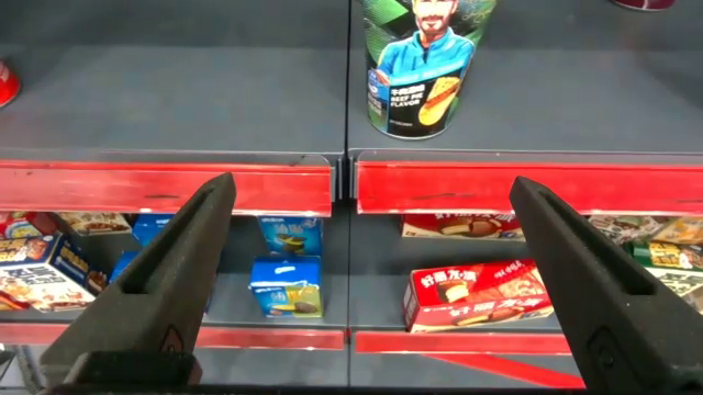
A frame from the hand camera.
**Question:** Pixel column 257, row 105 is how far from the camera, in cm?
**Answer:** 28.6 cm.

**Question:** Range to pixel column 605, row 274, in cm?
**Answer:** 8.2 cm.

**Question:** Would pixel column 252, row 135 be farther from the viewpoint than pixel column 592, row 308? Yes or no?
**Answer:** Yes.

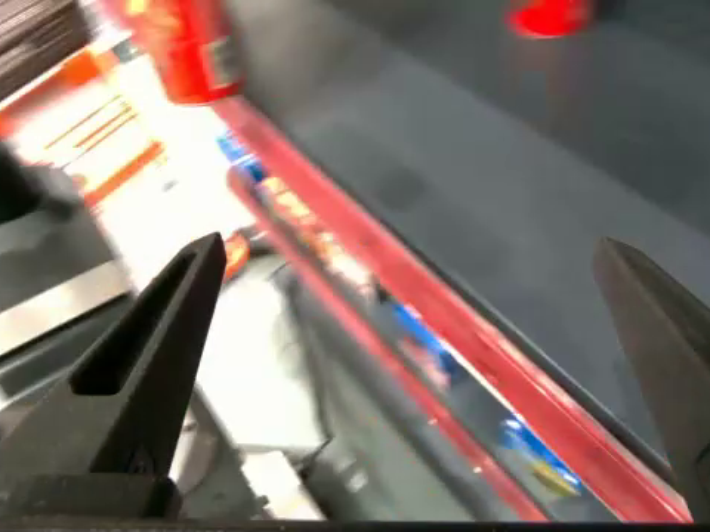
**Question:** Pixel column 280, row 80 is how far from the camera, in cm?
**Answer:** 44.6 cm.

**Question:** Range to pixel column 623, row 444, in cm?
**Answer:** 25.4 cm.

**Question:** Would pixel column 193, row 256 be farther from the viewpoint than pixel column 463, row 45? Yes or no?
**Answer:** No.

